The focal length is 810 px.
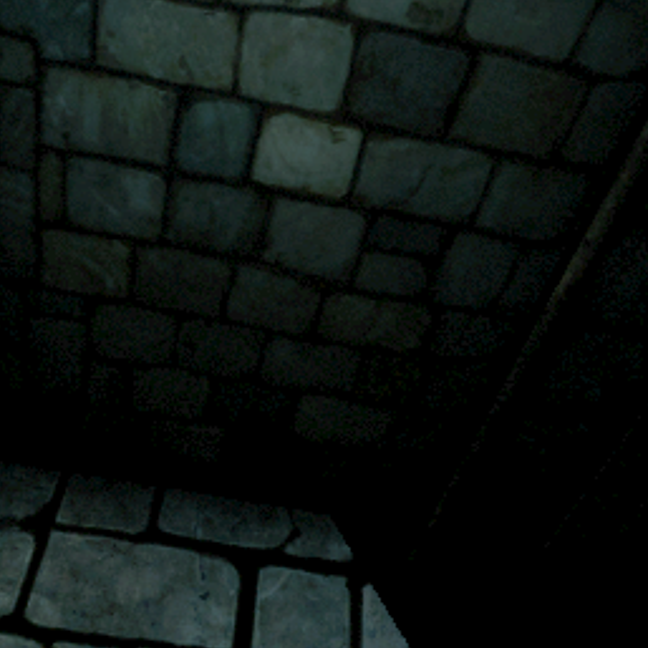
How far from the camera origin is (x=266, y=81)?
2.41 metres

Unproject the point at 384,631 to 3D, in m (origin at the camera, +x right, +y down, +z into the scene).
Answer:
(0.26, 1.33, 3.73)

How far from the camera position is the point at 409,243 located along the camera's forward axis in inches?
112

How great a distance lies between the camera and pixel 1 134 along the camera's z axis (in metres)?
2.59

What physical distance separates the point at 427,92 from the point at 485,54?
206 millimetres

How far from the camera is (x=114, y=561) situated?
3.65 m

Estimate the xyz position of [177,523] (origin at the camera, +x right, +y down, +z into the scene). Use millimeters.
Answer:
(-681, 897, 3854)

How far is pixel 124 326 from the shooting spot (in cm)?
319

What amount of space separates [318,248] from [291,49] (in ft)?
2.53

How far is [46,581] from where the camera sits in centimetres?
354

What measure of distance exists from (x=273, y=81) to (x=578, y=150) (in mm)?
997

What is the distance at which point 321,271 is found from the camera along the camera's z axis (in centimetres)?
295

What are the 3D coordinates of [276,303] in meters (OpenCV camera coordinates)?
(-0.18, -0.09, 3.07)

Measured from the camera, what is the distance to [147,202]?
2.75 metres

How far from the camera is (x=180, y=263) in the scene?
2.95 meters
